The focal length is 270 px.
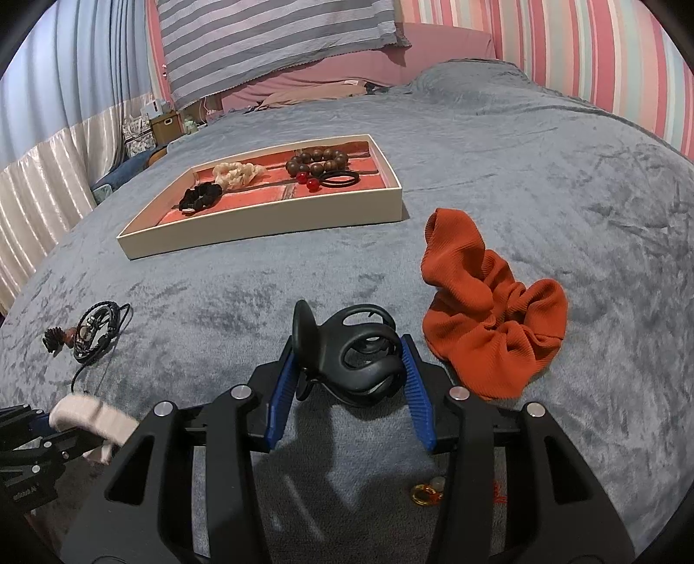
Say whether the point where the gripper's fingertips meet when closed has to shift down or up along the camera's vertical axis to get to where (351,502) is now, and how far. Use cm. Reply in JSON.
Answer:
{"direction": "down", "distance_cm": 6.4}

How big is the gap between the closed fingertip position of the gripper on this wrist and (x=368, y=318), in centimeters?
1.8

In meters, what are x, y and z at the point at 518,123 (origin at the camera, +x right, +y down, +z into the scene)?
(0.356, -0.320, 0.410)

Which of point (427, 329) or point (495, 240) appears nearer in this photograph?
point (427, 329)

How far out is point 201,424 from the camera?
0.063 metres

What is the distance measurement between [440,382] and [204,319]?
0.530ft

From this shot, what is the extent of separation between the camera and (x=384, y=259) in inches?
7.97

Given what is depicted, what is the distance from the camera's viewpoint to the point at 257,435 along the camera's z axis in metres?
0.062

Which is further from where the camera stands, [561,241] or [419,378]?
[561,241]

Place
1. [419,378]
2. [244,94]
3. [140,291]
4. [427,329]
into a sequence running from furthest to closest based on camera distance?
[244,94] > [140,291] > [427,329] > [419,378]

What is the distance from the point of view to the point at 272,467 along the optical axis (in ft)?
0.333

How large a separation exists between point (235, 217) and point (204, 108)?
6.697 feet

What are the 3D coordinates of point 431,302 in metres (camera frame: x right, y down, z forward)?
(0.053, 0.017, 0.164)

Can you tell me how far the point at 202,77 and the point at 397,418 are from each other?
2.213 m

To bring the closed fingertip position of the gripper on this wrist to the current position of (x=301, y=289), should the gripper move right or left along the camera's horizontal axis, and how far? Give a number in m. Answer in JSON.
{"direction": "left", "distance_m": 0.034}

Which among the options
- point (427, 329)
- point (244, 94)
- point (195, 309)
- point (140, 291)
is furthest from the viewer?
point (244, 94)

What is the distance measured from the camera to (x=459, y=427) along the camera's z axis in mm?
63

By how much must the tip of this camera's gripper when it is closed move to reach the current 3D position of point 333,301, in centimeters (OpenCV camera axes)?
(-1.1, -2.0, 4.7)

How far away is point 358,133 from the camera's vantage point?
0.530 metres

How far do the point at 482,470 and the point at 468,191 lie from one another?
28.6 cm

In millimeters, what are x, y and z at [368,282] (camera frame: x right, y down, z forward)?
(14, 5, 186)

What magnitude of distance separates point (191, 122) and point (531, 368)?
7.915ft

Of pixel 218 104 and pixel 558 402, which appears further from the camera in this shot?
pixel 218 104

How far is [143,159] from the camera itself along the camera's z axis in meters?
1.398

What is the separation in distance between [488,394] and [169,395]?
17.6 centimetres

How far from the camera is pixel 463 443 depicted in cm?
5.5

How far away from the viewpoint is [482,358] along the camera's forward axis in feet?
0.342
